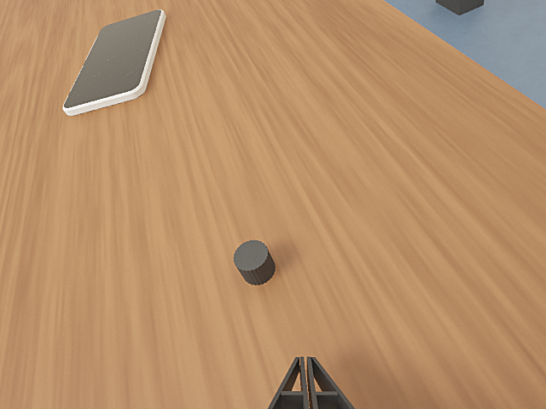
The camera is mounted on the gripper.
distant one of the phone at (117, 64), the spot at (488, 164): the phone at (117, 64)
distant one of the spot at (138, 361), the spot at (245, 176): the spot at (245, 176)
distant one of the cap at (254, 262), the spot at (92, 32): the spot at (92, 32)
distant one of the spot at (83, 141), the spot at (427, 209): the spot at (83, 141)
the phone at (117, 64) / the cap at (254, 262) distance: 11.1 inches
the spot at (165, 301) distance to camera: 8.0 inches
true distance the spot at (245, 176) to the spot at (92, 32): 13.6 inches
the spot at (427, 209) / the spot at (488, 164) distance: 1.6 inches
